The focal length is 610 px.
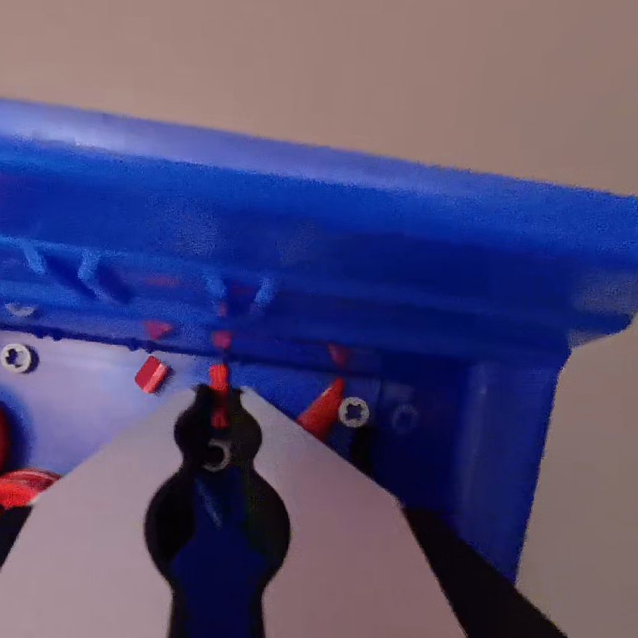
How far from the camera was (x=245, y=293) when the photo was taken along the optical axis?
0.085m

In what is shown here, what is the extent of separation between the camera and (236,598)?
0.481 feet

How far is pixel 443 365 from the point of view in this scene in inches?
4.65

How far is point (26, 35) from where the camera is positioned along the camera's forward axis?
15.5cm

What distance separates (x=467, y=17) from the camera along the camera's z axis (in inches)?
6.72

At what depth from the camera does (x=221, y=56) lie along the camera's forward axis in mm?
161
